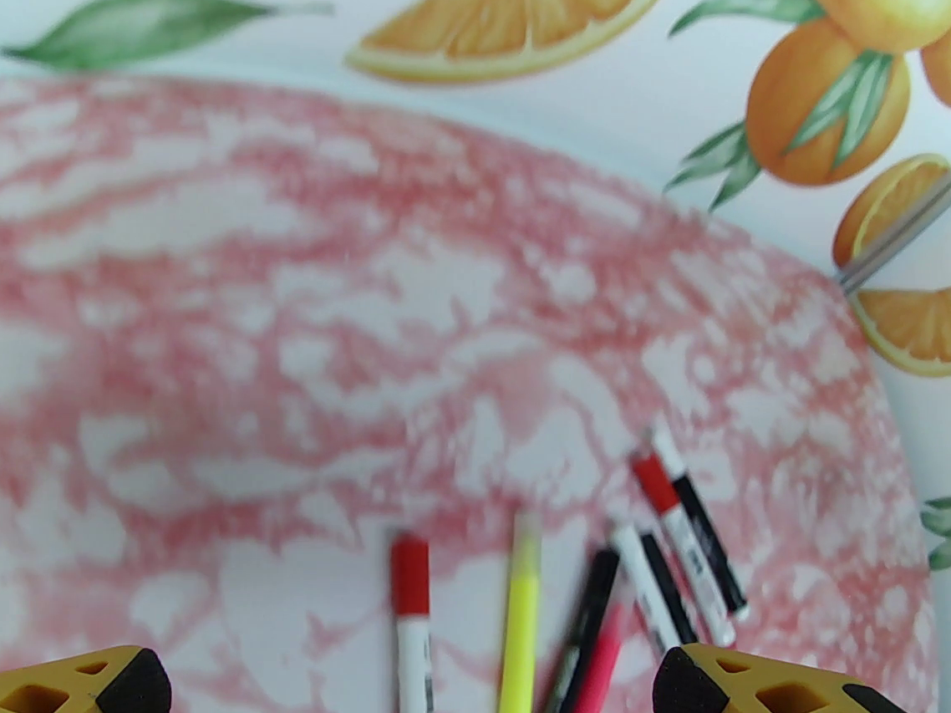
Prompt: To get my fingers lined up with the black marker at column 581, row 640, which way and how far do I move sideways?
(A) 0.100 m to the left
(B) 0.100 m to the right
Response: B

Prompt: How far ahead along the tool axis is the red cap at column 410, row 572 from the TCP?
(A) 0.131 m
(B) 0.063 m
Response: A

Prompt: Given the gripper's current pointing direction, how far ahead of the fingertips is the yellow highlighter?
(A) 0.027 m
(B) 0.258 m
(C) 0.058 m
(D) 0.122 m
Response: D

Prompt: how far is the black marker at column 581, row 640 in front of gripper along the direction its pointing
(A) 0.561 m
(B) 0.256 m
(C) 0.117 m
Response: C

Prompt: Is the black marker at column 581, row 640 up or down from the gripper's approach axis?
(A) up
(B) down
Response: B

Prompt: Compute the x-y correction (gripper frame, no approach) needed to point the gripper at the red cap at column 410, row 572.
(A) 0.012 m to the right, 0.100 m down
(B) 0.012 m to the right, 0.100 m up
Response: A

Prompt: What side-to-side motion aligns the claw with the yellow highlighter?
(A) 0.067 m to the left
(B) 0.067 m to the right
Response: B

